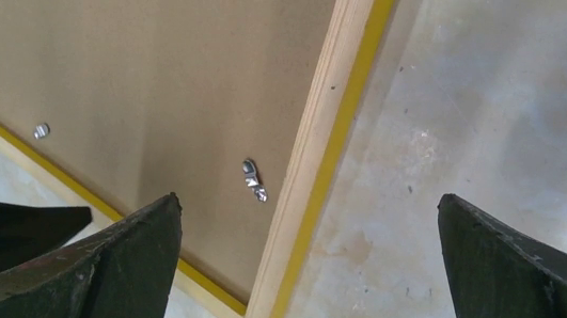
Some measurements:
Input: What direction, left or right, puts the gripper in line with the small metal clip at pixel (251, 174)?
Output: left
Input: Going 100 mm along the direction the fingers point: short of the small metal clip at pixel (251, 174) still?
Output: nope
